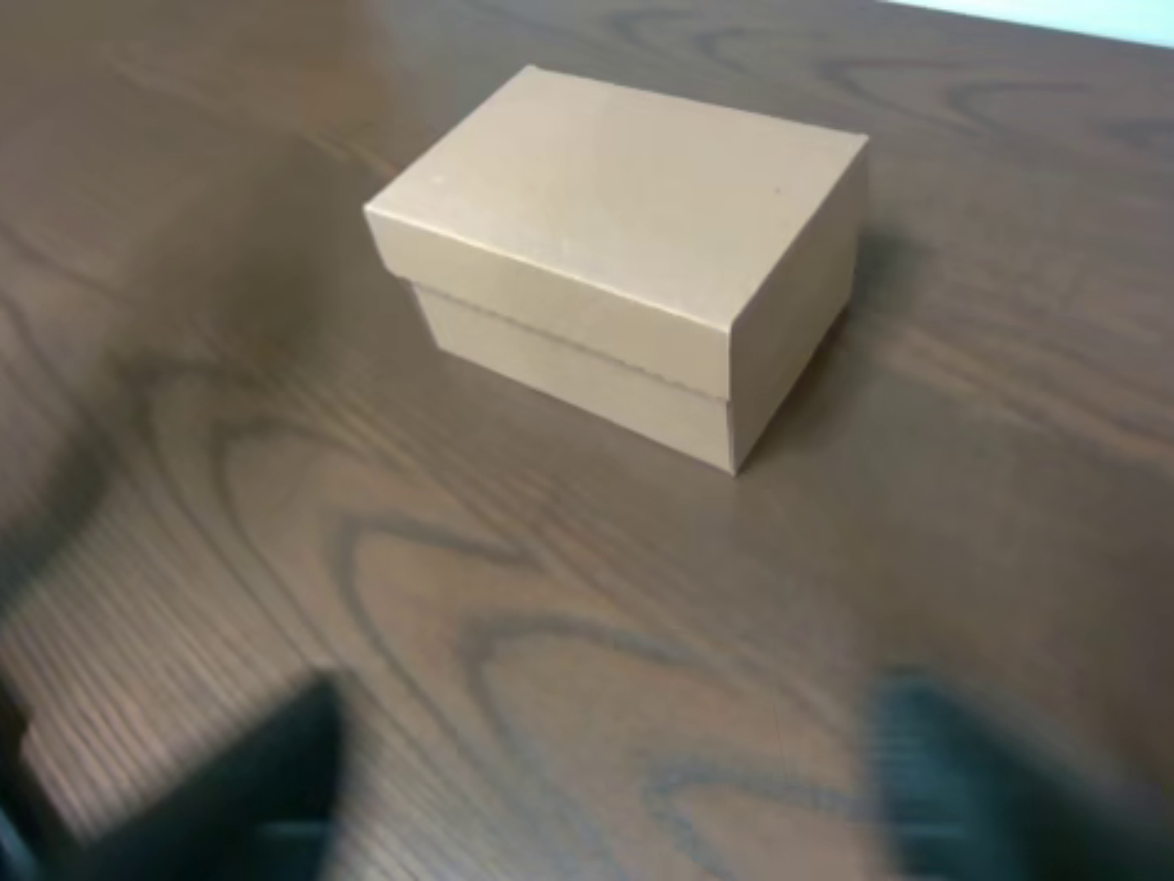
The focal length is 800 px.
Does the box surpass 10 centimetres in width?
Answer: Yep.
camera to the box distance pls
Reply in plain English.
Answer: About 33.2 centimetres.
